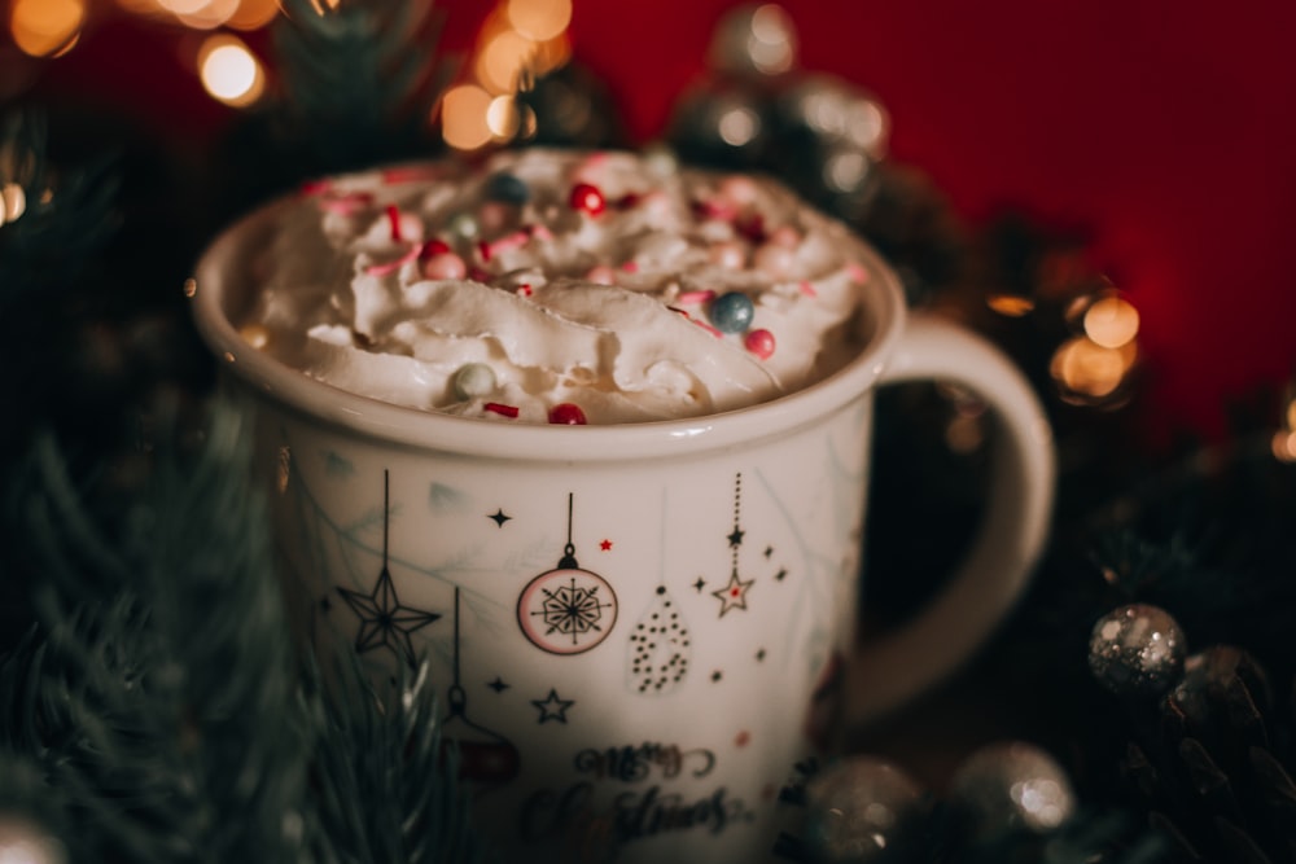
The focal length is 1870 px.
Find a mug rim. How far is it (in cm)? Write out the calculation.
Location: (522, 437)
Opposite edges: (201, 338), (870, 390)
Size in the image = sqrt((870 - 201)**2 + (390 - 338)**2) = 671 px
Actual size ~ 8.2 cm
Distance = focal length * actual size / size in the image = 1870 * 8.2 / 671 = 22.9 cm
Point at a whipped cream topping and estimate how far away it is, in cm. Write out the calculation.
Location: (557, 289)
Opposite edges: (262, 284), (858, 294)
Size in the image = sqrt((858 - 262)**2 + (294 - 284)**2) = 596 px
Actual size ~ 8.0 cm
Distance = focal length * actual size / size in the image = 1870 * 8.0 / 596 = 25.1 cm
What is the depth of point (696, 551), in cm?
23.3
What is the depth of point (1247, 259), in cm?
32.7
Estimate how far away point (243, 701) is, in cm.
19.2
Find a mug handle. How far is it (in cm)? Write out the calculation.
Location: (995, 533)
Opposite edges: (902, 704), (999, 354)
Size in the image = sqrt((999 - 902)**2 + (704 - 354)**2) = 363 px
Actual size ~ 5.5 cm
Distance = focal length * actual size / size in the image = 1870 * 5.5 / 363 = 28.3 cm
